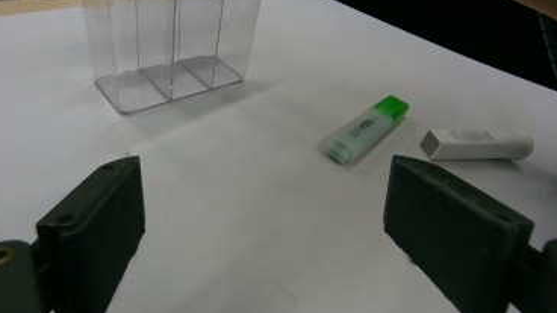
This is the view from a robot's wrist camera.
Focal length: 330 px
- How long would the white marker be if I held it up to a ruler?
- approx. 0.096 m
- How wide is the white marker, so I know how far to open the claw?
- approx. 0.024 m
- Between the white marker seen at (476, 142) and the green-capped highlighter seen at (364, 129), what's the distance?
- approx. 0.091 m
